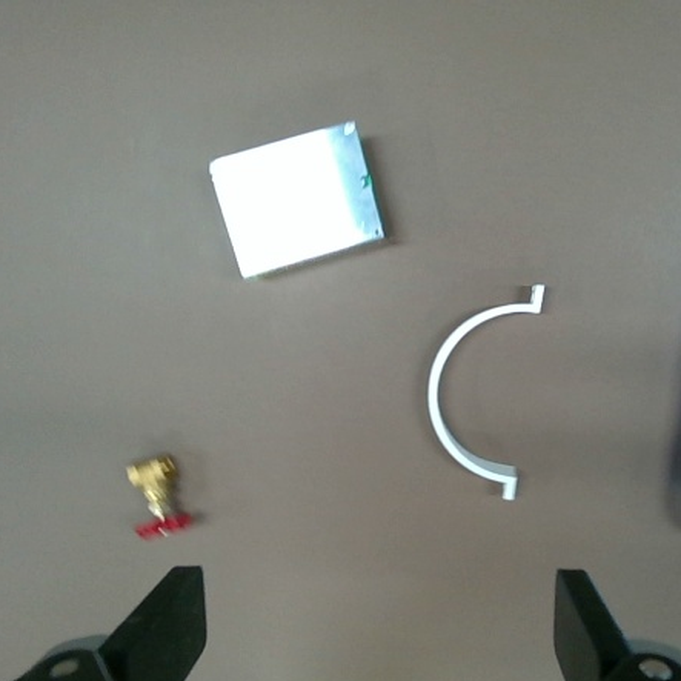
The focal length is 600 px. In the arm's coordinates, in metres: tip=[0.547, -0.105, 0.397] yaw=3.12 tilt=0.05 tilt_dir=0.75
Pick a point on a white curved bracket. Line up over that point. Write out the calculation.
White curved bracket: at (498, 472)
Where the gripper would land: (421, 388)
Error right in the image ≈ 0.071 m
Error up in the image ≈ -0.076 m
Image right, in the arm's axes = (cos(yaw), sin(yaw)) = (cos(3.12), sin(3.12)) = (-1.000, 0.022)
Image up, in the arm's axes = (-sin(yaw), cos(yaw)) = (-0.022, -1.000)
Move = error right * image right + error up * image up = 0.071 * (-1.000, 0.022) + (-0.076) * (-0.022, -1.000) = (-0.069, 0.078) m
New position = tip + move = (0.547, -0.105) + (-0.069, 0.078) = (0.478, -0.027) m
Length of the move = sqrt((-0.069)^2 + 0.078^2) = 0.104 m
Lined up to begin with (within 0.02 m)? 0.104 >= 0.02, so no
